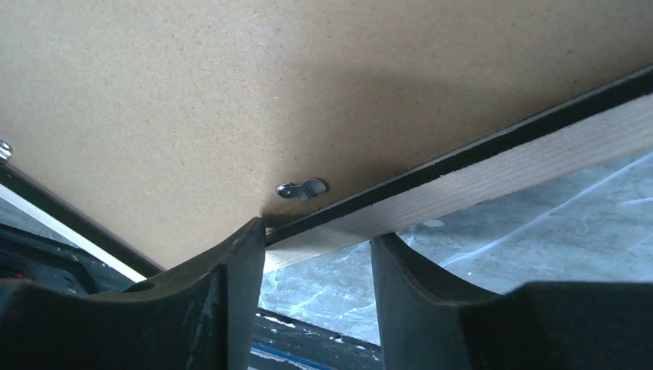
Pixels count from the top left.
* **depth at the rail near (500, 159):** 9 cm
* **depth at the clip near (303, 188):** 13 cm
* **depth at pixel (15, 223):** 25 cm
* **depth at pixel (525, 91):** 9 cm
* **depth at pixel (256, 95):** 11 cm
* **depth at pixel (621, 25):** 7 cm
